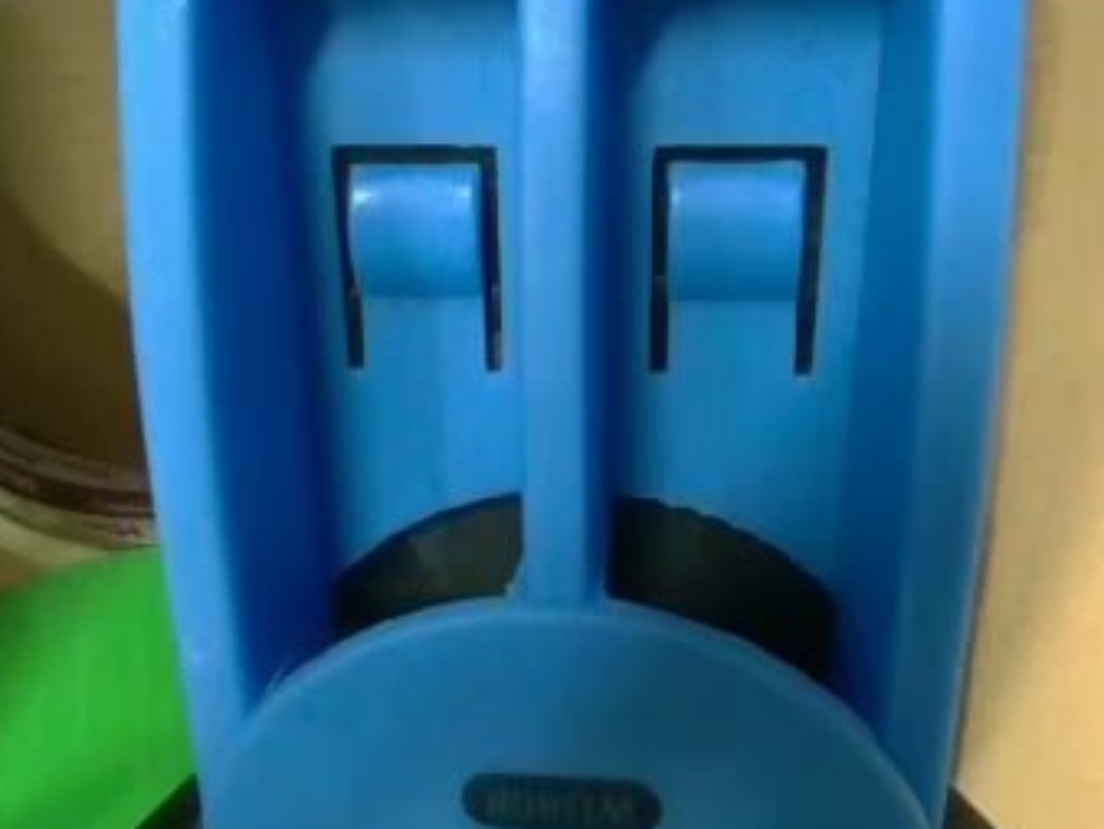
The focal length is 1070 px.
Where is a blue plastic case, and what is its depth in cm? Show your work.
Position in the image: (568, 86)
Endpoints: (149, 419), (990, 419)
Size in pixels = 990 - 149 = 841 px
Physical size ≈ 5.1 cm
Depth = focal length · physical size / size in pixels = 1070 · 5.1 / 841 = 6.5 cm
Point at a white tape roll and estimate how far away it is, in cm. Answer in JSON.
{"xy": [44, 499], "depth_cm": 13.9}
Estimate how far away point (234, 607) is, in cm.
6.9
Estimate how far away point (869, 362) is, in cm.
6.8
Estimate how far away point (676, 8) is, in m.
0.064
